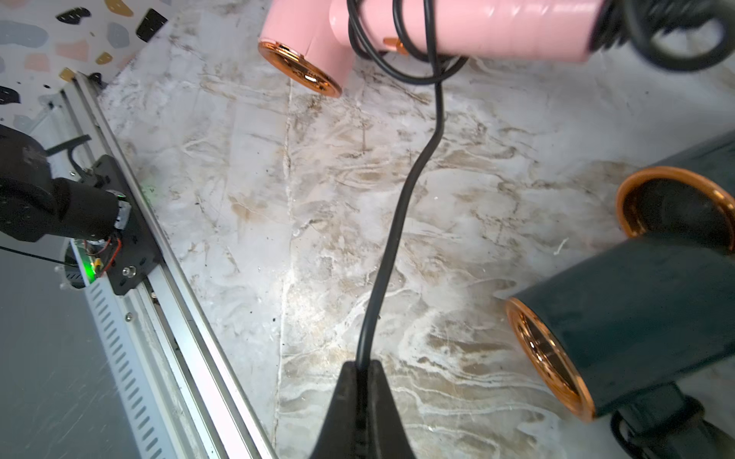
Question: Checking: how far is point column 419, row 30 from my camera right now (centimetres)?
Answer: ~16.9 cm

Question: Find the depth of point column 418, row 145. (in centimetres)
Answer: ~27.0 cm

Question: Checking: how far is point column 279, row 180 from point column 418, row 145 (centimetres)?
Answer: ~16.3 cm

